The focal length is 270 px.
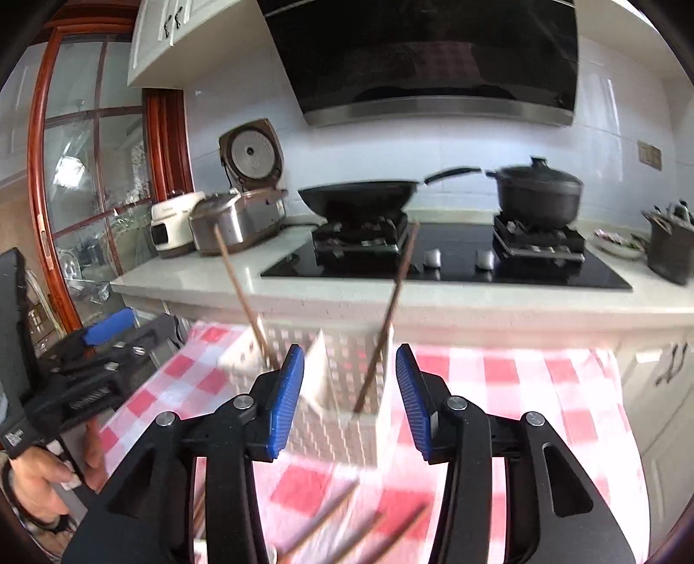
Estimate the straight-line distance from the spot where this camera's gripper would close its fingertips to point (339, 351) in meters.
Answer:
0.151

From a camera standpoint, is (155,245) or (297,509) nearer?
(297,509)

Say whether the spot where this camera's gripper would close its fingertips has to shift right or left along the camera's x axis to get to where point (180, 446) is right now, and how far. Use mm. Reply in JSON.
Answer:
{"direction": "left", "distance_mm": 51}

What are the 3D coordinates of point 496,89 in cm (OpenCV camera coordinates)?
(43.4, -57.9, 53.1)

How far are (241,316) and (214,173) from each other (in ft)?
3.021

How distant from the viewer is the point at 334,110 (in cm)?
73.4

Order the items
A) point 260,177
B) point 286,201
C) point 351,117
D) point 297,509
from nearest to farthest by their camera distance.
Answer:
point 297,509 < point 351,117 < point 260,177 < point 286,201

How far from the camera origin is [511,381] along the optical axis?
1.077 feet

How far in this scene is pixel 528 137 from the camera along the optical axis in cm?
65.6

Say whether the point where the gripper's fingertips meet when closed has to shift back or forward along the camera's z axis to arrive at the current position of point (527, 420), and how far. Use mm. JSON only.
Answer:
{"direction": "back", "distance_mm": 66}

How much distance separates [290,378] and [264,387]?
0.011 m

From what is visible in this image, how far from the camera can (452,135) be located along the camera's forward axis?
2.460 feet

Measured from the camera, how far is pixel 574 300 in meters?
0.325

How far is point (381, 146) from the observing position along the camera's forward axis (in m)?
0.843

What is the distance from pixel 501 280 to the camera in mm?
420

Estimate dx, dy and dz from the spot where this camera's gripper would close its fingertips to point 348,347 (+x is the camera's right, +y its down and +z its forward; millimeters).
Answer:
(-1, 25, 141)

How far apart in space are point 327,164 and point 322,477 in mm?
962

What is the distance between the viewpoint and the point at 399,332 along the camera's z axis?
0.436 meters

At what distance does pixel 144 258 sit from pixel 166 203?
62.4cm

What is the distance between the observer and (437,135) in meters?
0.766

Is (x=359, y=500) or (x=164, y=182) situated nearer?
(x=359, y=500)

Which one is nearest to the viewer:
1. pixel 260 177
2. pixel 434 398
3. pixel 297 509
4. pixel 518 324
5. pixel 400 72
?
pixel 434 398

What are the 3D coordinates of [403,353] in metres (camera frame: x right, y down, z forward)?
(0.023, 0.028, 0.110)

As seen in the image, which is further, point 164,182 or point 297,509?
point 164,182

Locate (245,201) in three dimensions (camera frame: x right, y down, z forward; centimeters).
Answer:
(-31.4, -25.9, 74.4)

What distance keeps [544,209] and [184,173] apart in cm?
146.5

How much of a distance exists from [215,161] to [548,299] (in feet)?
4.426
